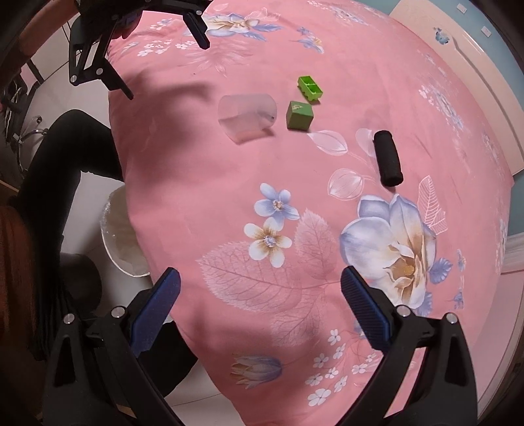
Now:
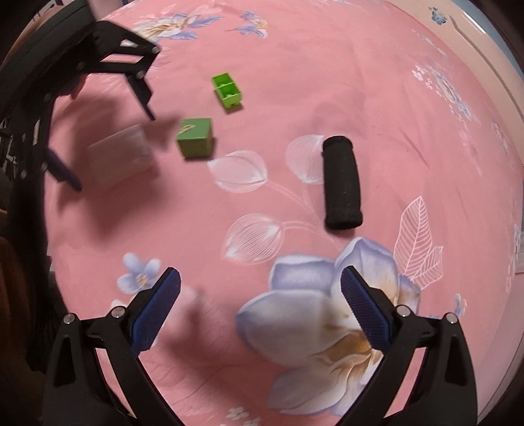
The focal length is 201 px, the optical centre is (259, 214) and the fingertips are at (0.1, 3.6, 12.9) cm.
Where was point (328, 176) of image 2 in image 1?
[380, 153]
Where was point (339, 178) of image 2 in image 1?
[388, 154]
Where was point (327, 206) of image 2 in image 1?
[380, 170]
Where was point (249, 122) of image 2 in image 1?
[326, 113]
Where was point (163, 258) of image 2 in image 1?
[290, 190]
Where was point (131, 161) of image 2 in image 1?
[260, 120]
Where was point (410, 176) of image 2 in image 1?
[421, 162]
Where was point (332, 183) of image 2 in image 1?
[384, 156]
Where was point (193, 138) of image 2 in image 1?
[305, 114]
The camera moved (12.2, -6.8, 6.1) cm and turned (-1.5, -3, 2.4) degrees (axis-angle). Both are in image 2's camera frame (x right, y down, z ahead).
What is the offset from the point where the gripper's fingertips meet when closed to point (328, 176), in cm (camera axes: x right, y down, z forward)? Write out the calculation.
Same point in image 1: (380, 153)
Lens distortion: too large to triangulate
Estimated depth: about 16.7 cm
Right of the camera: about 6.1 cm
Down from the camera: about -3.3 cm
From the fingertips = (right, down, depth) - fingertips = (6.1, -3.3, 16.7) - (0.1, 3.6, 12.9) = (6.0, -6.9, 3.8) cm
Is that point where the fingertips would close? no
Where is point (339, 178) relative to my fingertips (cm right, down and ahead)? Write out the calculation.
Same point in image 1: (388, 154)
Lens distortion: too large to triangulate
Estimated depth: about 15.9 cm
Right of the camera: about 6.7 cm
Down from the camera: about -3.1 cm
From the fingertips = (right, down, depth) - fingertips = (6.7, -3.1, 15.9) - (0.1, 3.6, 12.9) = (6.6, -6.7, 3.0) cm
Is that point where the fingertips would close? no
